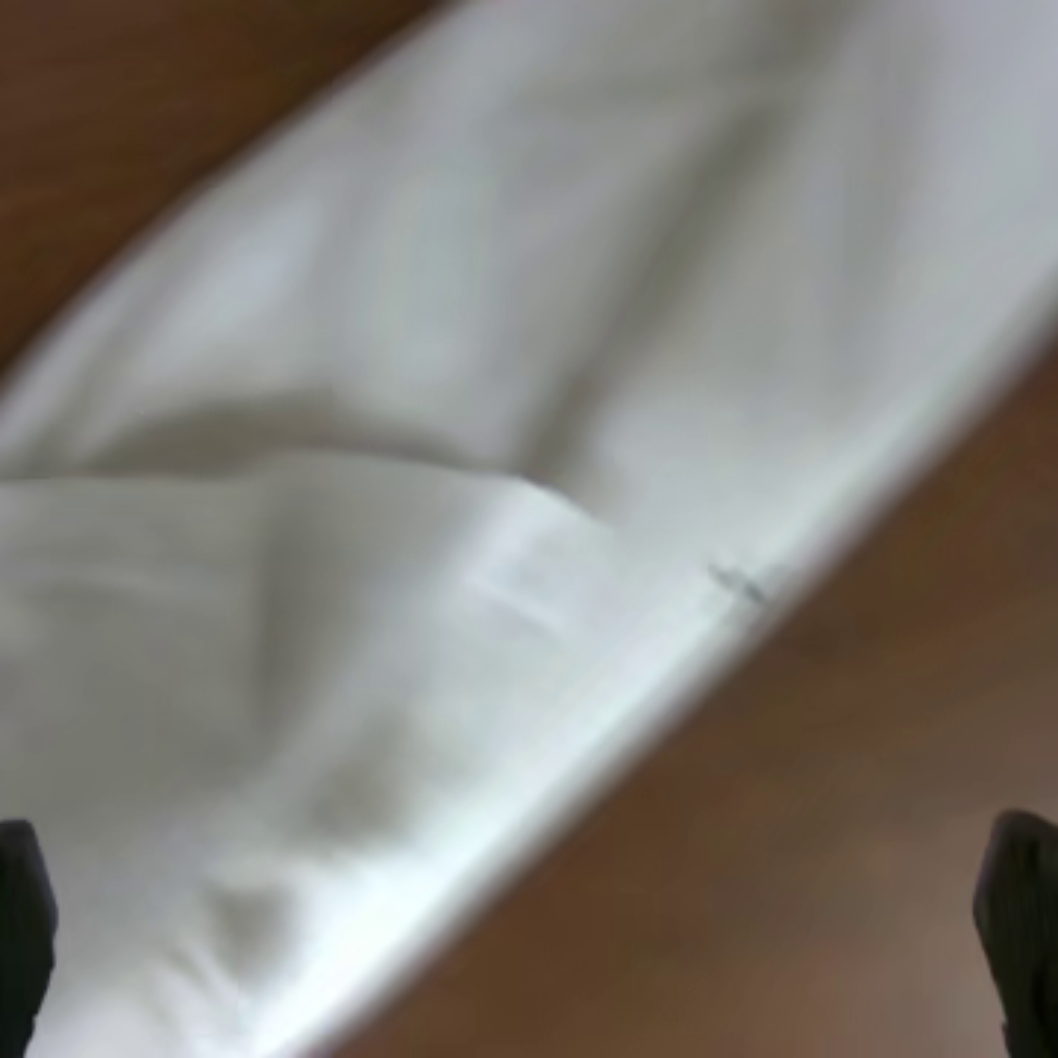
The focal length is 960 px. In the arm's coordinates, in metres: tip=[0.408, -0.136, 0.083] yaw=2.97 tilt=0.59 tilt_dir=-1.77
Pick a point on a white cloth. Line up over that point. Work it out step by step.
White cloth: at (504, 383)
Spot straight below the gripper: (507, 768)
Error right in the image ≈ -0.001 m
Error up in the image ≈ 0.076 m
Image right, in the arm's axes = (cos(yaw), sin(yaw)) = (cos(2.97), sin(2.97)) = (-0.985, 0.171)
Image up, in the arm's axes = (-sin(yaw), cos(yaw)) = (-0.171, -0.985)
Move = error right × image right + error up × image up = -0.001 × (-0.985, 0.171) + 0.076 × (-0.171, -0.985) = (-0.012, -0.075) m
Target = tip + move = (0.408, -0.136) + (-0.012, -0.075) = (0.396, -0.211) m
Length of the move = √((-0.012)² + (-0.075)²) = 0.076 m
Lined up to begin with (within 0.02 m)? 0.076 ≥ 0.02, so no
